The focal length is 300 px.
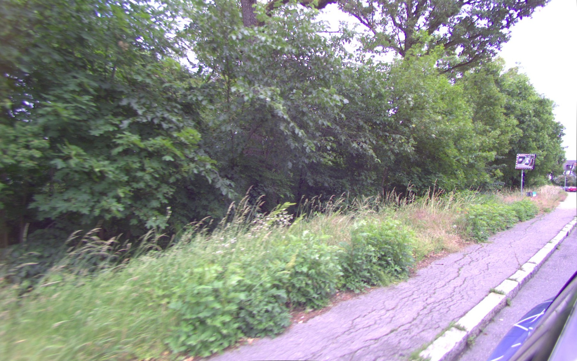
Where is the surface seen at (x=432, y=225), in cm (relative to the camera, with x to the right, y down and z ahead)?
(351, 111, 707)

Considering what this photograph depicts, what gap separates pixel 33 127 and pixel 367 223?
6.30m

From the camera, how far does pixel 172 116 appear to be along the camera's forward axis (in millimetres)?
5697

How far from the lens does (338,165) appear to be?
14.6 meters

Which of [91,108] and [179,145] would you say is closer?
[91,108]

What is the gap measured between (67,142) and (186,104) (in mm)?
2303

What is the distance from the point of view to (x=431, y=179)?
517 inches

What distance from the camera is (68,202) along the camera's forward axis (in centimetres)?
411

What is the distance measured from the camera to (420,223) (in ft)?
22.7

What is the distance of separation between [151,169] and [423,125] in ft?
29.4

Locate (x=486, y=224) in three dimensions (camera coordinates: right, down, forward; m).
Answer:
(5.35, 1.21, 7.91)

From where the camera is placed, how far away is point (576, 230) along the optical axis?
8.92 meters

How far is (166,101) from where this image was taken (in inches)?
238

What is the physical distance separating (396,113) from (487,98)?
1073 cm

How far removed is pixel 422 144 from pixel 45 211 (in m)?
13.9

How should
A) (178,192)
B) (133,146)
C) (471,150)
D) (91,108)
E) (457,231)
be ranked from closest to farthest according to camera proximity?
(91,108)
(133,146)
(178,192)
(457,231)
(471,150)

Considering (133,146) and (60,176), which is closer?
(60,176)

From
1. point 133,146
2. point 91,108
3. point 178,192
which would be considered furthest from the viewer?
point 178,192

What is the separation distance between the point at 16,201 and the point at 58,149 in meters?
2.89

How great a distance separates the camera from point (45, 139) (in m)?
4.19

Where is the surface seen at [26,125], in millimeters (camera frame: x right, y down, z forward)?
(-3481, -667, 4026)

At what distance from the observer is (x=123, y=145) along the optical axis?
4.45 meters

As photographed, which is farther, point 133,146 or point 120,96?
point 120,96
